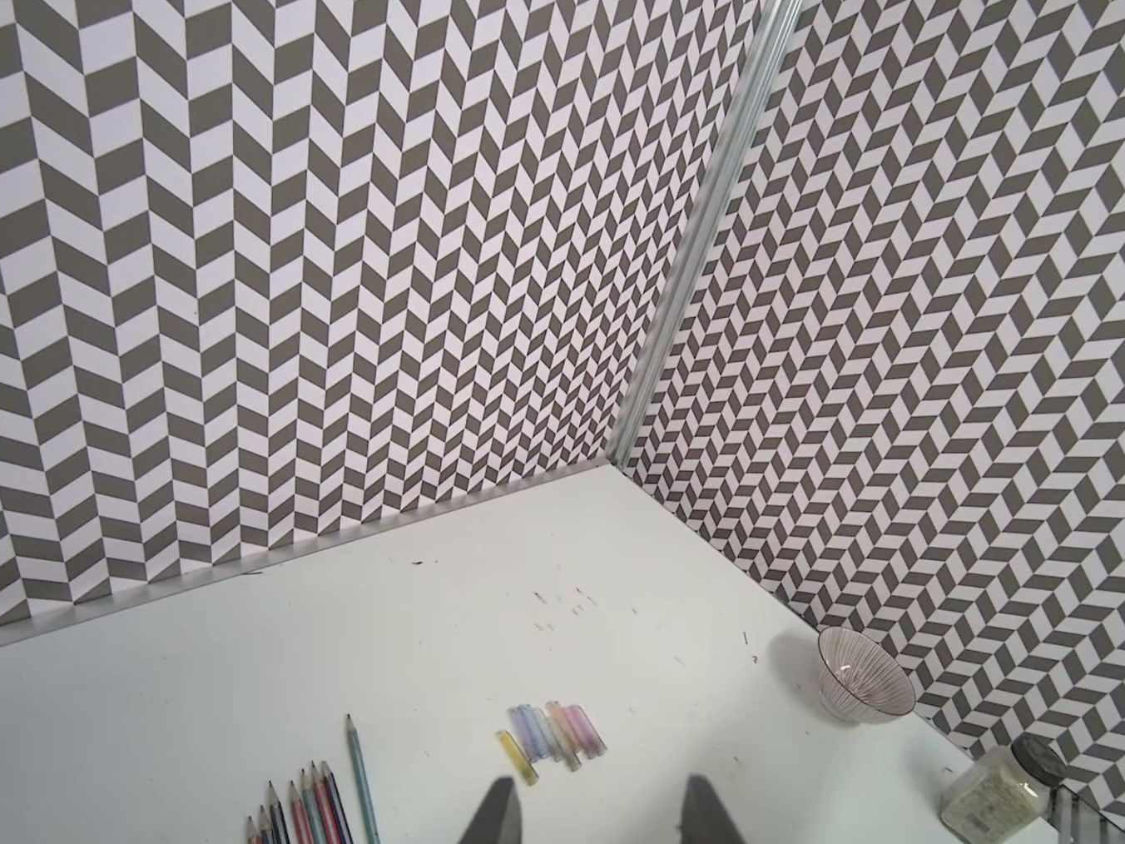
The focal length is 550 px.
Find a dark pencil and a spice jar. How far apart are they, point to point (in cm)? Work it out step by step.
Dark pencil: at (279, 816), depth ≈ 38.6 cm
Spice jar: at (1000, 792), depth ≈ 52.8 cm
Gap across the image ≈ 60.9 cm
Depth gap = 52.8 − 38.6 = 14.2 cm
Straight-line distance = √(gap across the image² + depth gap²) = √(60.9² + 14.2²) = 62.5 cm
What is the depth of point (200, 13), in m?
0.33
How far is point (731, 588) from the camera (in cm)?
77.3
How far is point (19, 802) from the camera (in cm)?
35.0
